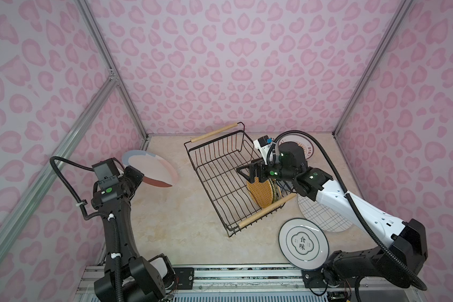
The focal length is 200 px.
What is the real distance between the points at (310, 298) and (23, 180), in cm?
97.5
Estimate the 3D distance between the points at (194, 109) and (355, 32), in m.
0.822
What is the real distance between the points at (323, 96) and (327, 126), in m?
0.235
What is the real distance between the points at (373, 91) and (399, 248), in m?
0.815
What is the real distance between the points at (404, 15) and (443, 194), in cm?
66.2
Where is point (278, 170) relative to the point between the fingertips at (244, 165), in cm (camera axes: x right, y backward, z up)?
10.2, 10.2, -0.7
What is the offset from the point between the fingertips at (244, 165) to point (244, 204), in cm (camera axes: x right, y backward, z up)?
1.2, -16.3, -18.8
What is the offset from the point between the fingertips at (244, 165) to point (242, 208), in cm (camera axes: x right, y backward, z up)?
0.0, -15.9, -20.3
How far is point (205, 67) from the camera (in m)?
0.953
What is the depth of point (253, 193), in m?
0.945
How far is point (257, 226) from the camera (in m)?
0.866
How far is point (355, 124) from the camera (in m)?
1.088
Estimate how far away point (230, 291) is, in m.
0.724
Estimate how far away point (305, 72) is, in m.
0.975
